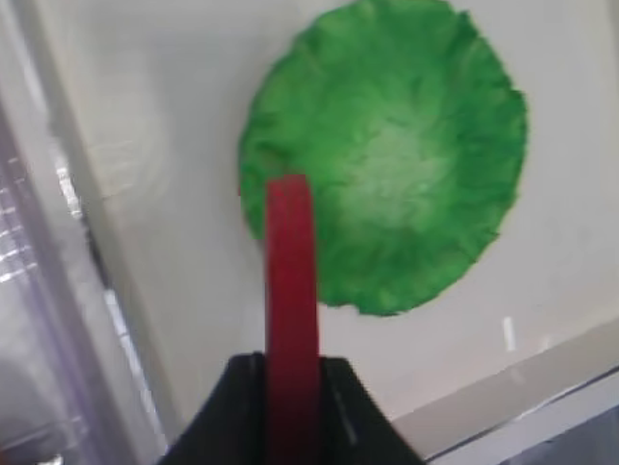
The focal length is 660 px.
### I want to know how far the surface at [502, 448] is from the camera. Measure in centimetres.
30.2 cm

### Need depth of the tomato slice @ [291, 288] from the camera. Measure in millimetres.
104 mm

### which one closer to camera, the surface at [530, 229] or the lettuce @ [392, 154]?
the lettuce @ [392, 154]

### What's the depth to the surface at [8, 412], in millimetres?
252 mm

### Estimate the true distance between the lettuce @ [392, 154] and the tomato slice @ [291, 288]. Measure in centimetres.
16.6 cm

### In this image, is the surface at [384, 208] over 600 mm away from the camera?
nope

